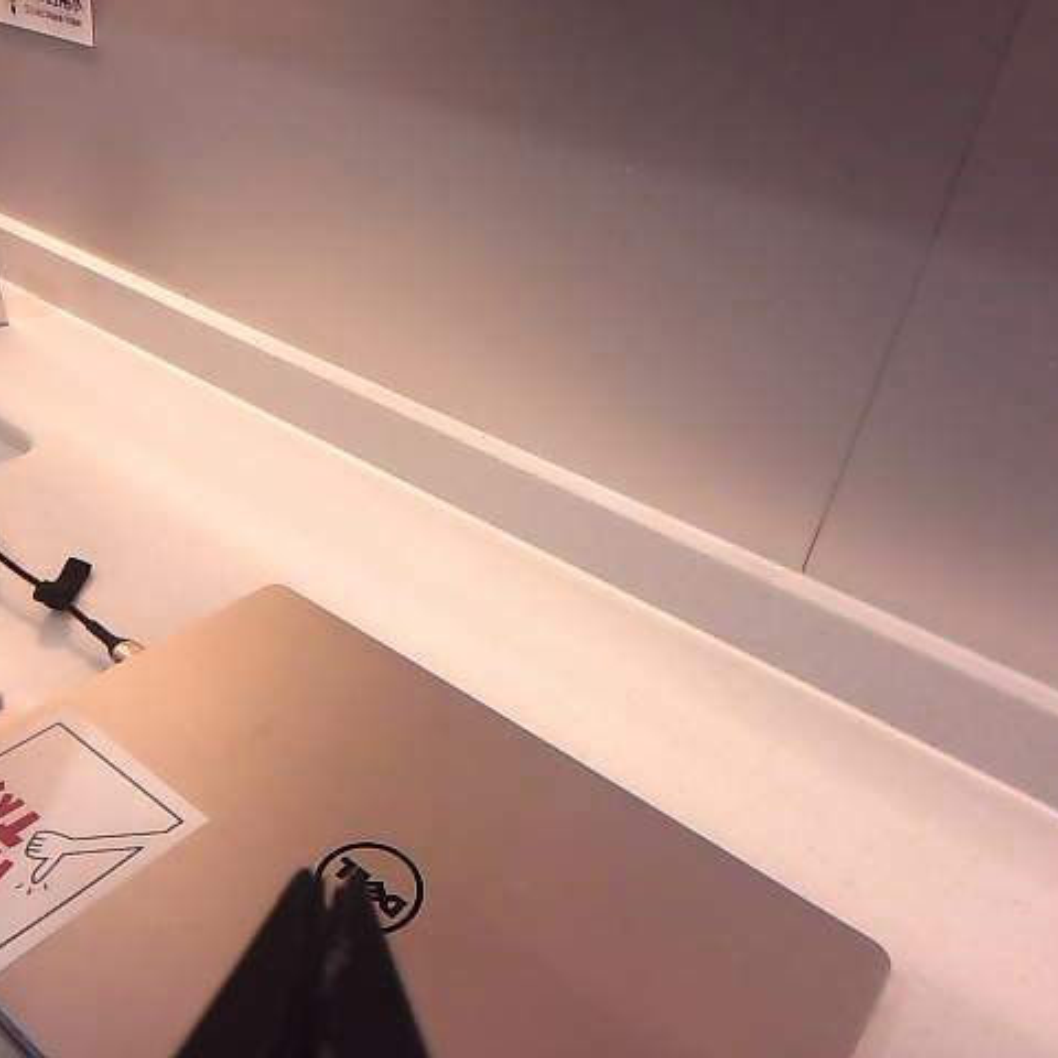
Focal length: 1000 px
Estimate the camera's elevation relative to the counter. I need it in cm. 32.3
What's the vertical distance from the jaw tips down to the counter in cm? 24.1
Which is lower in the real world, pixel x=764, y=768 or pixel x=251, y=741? pixel x=764, y=768
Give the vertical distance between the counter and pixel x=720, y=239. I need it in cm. 20.7
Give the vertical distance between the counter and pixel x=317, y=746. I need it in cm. 2.1
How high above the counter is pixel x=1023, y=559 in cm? 10.8
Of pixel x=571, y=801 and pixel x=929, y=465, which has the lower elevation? pixel x=571, y=801
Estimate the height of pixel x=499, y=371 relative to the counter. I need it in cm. 9.5
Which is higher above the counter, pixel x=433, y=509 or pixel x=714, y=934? pixel x=714, y=934
